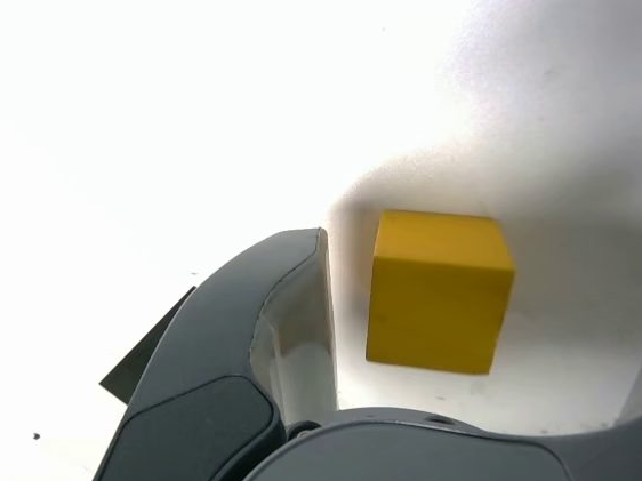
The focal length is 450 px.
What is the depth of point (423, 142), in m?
0.151
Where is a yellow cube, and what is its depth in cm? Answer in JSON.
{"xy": [442, 267], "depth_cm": 12.9}
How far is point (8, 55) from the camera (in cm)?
16.3
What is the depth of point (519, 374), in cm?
18.9
